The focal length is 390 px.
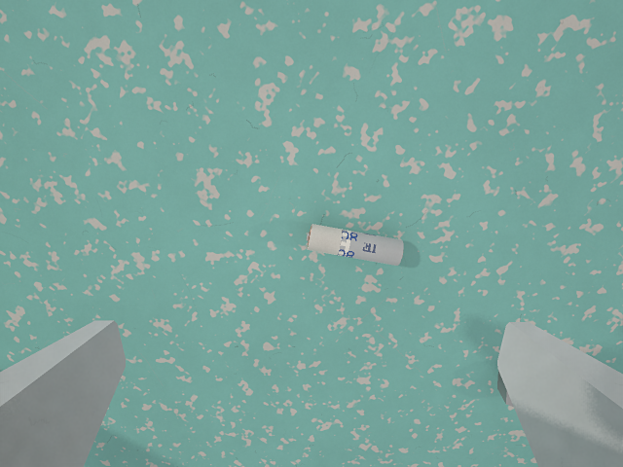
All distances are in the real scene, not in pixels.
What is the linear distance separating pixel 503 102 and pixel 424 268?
3.70 inches

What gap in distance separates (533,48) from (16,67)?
0.804ft

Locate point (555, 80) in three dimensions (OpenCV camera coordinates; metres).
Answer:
(0.115, -0.072, 0.185)

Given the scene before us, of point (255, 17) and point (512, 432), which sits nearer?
point (255, 17)

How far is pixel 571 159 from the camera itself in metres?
0.199

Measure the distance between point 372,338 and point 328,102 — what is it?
0.142m

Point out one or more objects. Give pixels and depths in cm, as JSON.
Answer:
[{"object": "battery", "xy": [354, 244], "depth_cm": 20.6}]

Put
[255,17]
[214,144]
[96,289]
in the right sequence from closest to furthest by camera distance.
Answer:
[255,17]
[214,144]
[96,289]

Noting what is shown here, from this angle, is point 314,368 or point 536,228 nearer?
point 536,228

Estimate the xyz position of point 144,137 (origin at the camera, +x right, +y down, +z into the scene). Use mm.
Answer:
(-85, -49, 202)

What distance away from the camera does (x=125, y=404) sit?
0.272 metres

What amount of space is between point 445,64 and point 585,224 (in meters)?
0.116

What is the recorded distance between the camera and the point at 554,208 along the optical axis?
20.9cm

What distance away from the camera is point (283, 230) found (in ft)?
0.717

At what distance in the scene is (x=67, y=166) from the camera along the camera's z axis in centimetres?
20.9

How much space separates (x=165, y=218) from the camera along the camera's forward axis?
218mm

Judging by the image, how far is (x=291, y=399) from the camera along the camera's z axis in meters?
0.265

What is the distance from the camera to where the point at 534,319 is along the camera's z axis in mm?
235
